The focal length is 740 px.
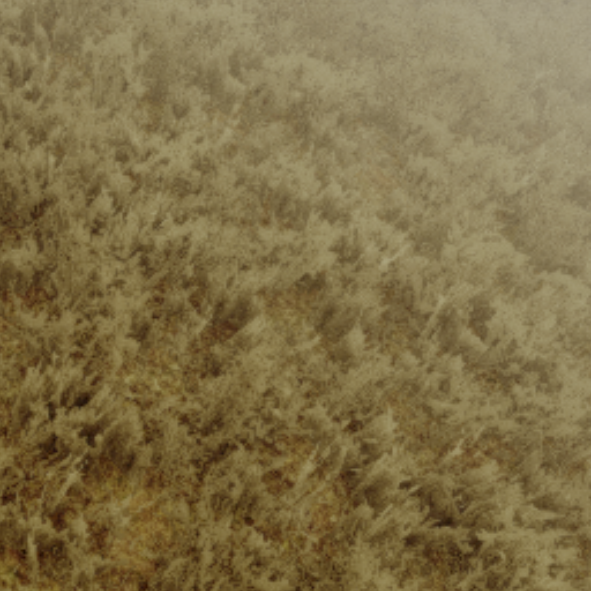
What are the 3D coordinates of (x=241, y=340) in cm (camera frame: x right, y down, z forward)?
(-32, 23, 397)

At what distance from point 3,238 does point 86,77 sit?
1879 millimetres

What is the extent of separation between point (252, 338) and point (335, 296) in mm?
902

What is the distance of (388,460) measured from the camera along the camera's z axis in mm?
3748

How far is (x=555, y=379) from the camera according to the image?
493 centimetres

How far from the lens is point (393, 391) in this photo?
15.0 ft

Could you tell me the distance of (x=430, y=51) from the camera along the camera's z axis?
691 cm

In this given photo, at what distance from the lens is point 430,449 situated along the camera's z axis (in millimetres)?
4410

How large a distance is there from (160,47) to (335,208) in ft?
5.97

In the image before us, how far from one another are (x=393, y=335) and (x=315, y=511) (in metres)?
1.47

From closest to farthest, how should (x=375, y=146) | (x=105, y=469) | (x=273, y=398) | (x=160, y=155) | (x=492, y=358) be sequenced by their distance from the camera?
(x=105, y=469) < (x=273, y=398) < (x=160, y=155) < (x=492, y=358) < (x=375, y=146)

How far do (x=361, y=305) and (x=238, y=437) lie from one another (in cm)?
129

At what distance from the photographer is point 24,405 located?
320cm

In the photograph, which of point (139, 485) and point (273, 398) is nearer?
point (139, 485)

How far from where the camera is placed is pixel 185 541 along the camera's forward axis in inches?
114

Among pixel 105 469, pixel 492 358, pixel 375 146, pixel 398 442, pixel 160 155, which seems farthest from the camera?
pixel 375 146

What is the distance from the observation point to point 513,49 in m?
8.31

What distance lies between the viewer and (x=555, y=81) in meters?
8.18

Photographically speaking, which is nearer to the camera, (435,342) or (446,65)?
(435,342)

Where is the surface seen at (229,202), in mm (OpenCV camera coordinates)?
(-449, -610, 4734)

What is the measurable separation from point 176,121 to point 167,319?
1940mm

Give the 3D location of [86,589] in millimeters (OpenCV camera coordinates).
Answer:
(-866, 1194, 2986)

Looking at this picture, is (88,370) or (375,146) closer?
(88,370)
